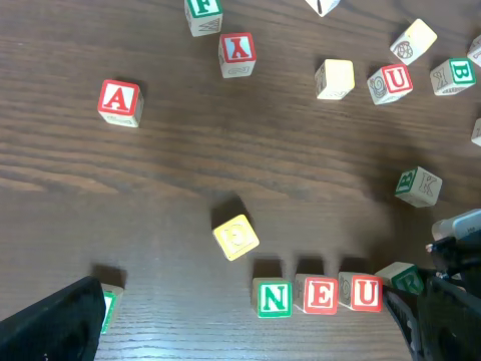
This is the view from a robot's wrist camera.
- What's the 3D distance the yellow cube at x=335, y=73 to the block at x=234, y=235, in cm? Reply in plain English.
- distance from the yellow cube at x=335, y=73 to the block at x=234, y=235 is roughly 18.5 centimeters
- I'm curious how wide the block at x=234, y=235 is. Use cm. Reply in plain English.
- A gripper closing on the block at x=234, y=235 needs an opening of about 3.0 centimeters.
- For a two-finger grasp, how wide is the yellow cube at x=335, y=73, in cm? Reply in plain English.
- To grasp the yellow cube at x=335, y=73, the gripper must open about 3.8 centimeters.
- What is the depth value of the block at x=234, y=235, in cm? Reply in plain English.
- The distance between the lens and the block at x=234, y=235 is 27.9 centimeters.
